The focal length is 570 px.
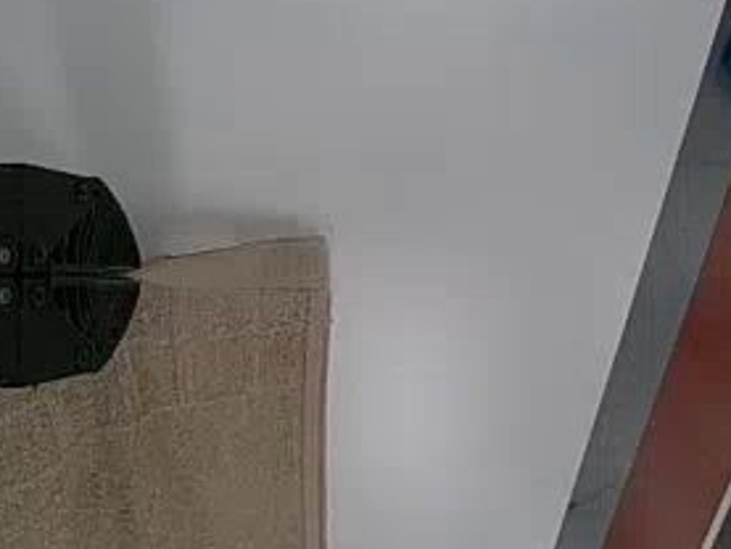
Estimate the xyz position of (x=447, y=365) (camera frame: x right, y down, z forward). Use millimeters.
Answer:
(46, 52, 330)

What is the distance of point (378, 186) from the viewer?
268mm

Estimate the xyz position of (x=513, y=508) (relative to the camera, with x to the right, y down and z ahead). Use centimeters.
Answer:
(10.4, 16.6, 41.2)

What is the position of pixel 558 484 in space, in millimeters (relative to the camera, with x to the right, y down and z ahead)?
(140, 153, 424)

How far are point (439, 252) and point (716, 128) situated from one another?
5.685 ft

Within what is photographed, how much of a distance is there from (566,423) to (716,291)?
194.7cm

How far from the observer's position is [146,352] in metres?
0.233

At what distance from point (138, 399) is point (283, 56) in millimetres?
155

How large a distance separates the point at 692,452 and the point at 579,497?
0.666 metres

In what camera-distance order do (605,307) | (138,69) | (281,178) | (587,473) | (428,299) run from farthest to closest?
1. (587,473)
2. (605,307)
3. (428,299)
4. (281,178)
5. (138,69)

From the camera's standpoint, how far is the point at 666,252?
179.5 centimetres

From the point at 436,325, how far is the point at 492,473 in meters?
0.135

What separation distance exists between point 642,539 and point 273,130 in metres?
2.860

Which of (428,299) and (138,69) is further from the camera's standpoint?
(428,299)

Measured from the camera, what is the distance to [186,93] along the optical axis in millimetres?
214

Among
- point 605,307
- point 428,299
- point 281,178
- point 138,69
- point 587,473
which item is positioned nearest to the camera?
point 138,69

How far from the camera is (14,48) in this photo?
0.602ft

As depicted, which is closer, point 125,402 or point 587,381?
point 125,402

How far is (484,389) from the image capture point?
352 mm

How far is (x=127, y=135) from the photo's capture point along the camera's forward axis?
0.687ft

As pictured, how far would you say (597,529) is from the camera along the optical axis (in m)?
2.276

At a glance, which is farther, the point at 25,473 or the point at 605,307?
the point at 605,307

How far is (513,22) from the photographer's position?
26.8cm
